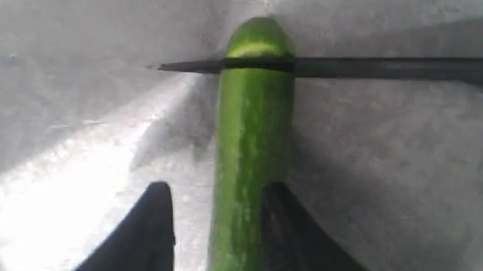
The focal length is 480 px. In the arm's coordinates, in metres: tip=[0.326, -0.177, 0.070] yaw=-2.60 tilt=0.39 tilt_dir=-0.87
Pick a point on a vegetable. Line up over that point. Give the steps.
Vegetable: pixel (255, 101)
Going straight down, the gripper lands at: (223, 187)
Offset right in the picture ~ 0.009 m
Offset up in the picture ~ 0.028 m
Picture right, in the arm's axes = (cos(yaw), sin(yaw)) = (cos(-2.60), sin(-2.60)) = (-0.857, -0.516)
Picture up, in the arm's axes = (-sin(yaw), cos(yaw)) = (0.516, -0.857)
Move = offset right * picture right + offset up * picture up = 0.009 * (-0.857, -0.516) + 0.028 * (0.516, -0.857) = (0.007, -0.029) m
Goal = tip + move = (0.326, -0.177) + (0.007, -0.029) = (0.333, -0.206) m
Length of the move = sqrt(0.007**2 + (-0.029)**2) = 0.030 m
Lined up to begin with (within 0.02 m)? 0.030 >= 0.02, so no
